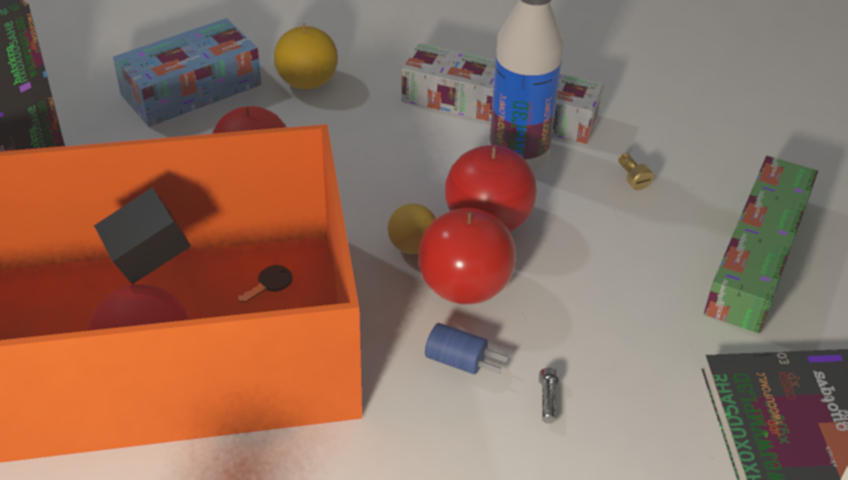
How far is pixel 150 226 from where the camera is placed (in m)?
0.809

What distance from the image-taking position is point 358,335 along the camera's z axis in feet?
2.485

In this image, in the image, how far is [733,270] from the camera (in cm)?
88.8

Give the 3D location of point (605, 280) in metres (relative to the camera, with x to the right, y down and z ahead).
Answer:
(0.151, 0.034, 0.930)

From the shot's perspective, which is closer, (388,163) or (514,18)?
(514,18)

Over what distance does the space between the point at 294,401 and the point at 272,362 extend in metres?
0.047

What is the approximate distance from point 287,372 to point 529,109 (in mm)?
348

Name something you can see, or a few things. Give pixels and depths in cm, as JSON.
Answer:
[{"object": "box", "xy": [187, 71], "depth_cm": 105.5}]

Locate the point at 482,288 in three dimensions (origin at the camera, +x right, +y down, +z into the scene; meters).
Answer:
(0.046, 0.038, 0.868)

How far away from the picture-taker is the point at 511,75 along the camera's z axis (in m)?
0.962

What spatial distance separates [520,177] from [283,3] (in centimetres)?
43.8

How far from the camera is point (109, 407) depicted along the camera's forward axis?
2.512 feet

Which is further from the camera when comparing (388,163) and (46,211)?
(388,163)

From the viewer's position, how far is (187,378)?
0.758 metres

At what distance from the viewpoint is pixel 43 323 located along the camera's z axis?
87.8 cm

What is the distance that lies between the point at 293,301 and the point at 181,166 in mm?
139

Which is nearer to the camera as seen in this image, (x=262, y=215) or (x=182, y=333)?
(x=182, y=333)

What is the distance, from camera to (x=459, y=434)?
0.813 metres
